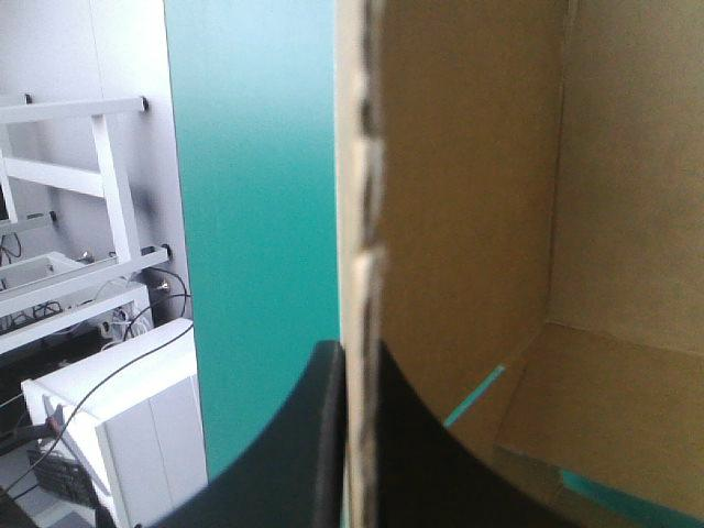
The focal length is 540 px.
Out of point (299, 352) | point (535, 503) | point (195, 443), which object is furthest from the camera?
point (195, 443)

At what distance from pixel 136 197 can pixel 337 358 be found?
2160 mm

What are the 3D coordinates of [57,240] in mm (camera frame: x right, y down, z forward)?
(-1375, 16, 2606)

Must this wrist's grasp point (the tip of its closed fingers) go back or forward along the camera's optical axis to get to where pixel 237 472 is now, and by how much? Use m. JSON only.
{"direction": "back", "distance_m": 0.050}

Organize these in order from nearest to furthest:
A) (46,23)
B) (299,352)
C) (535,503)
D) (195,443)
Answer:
(535,503) < (299,352) < (195,443) < (46,23)

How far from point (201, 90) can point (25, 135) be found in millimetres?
2503

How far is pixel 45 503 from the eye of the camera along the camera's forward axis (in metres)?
1.80

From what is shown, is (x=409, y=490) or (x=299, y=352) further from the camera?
(x=299, y=352)

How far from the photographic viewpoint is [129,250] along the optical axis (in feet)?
6.39

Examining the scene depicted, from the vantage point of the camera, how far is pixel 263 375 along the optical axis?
0.53 m

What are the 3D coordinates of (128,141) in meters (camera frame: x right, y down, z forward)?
(-0.813, -0.355, 2.030)

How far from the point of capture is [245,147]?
45.2cm

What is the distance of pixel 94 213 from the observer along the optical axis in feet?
7.53

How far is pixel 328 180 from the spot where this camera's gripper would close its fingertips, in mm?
292

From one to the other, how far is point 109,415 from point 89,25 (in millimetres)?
1376

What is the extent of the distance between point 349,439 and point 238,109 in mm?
379

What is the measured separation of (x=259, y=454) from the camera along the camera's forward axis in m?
0.07

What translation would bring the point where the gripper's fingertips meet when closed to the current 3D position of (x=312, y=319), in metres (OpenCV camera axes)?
(-0.031, 0.038, 0.338)

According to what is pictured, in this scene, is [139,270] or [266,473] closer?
[266,473]

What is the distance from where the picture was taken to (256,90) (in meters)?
0.42

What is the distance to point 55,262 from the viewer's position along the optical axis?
2.34 metres

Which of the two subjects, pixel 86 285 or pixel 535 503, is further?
pixel 86 285

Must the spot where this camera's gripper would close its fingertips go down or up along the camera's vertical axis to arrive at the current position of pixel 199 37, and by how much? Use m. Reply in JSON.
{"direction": "up", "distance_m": 0.196}

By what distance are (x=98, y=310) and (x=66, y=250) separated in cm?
81.9

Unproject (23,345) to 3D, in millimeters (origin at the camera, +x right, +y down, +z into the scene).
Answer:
(-1116, 377, 1895)

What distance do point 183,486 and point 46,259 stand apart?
127.5cm

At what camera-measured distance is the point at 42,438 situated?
1632 millimetres
